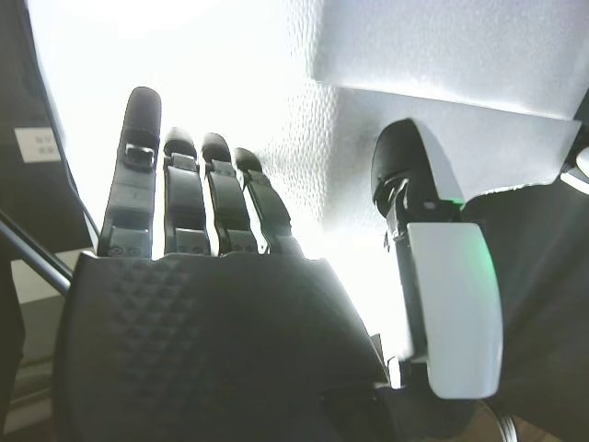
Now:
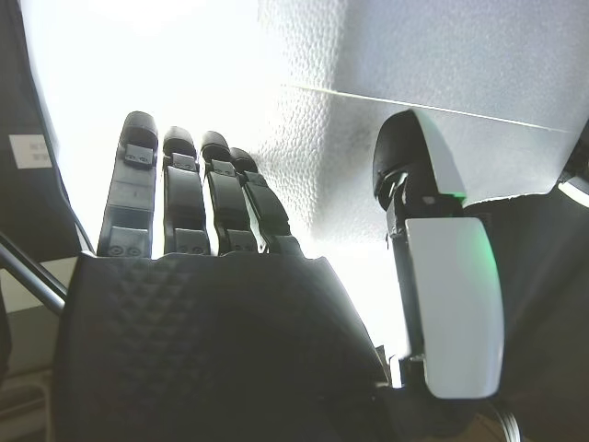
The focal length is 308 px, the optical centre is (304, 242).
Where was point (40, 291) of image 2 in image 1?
[56, 280]
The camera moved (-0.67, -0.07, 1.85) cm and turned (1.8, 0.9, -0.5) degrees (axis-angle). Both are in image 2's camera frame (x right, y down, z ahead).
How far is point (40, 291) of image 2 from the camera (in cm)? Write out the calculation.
In image 1: (56, 280)
Lens distortion: too large to triangulate
Depth: about 38.1 cm
